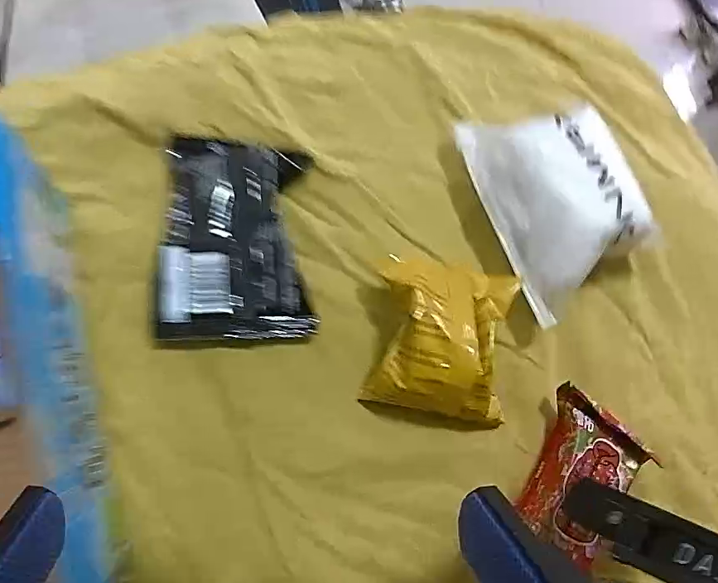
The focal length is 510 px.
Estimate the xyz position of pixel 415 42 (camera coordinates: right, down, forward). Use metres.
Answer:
(0.045, -0.168, 0.316)

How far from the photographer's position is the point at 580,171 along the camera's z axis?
25.3 cm

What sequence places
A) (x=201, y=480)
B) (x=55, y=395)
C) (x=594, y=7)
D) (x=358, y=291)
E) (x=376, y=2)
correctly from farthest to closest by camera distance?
(x=594, y=7) > (x=376, y=2) > (x=358, y=291) > (x=201, y=480) > (x=55, y=395)

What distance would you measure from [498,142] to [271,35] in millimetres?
158

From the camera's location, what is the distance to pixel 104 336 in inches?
9.17

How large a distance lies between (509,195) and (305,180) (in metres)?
0.11

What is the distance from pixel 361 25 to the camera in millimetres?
316

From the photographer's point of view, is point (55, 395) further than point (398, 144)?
No

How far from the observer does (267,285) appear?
0.24 meters

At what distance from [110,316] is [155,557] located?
4.93 inches

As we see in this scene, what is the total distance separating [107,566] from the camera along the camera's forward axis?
170mm

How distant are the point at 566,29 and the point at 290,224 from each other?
0.30 meters

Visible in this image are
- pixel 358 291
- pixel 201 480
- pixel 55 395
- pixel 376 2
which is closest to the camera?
pixel 55 395

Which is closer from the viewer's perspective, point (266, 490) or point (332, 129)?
point (266, 490)

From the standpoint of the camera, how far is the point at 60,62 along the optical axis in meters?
0.60

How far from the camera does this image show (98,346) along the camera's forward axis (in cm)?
23.1

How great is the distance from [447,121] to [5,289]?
260 millimetres

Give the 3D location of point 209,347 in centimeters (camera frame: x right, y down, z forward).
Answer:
(-7.3, 2.7, 24.3)

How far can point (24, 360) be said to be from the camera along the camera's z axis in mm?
135

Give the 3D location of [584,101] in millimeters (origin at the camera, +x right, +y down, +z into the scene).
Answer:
(169, -139, 329)

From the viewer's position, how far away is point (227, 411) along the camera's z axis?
236 mm

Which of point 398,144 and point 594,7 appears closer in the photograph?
point 398,144

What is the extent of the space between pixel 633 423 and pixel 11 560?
31.1 cm
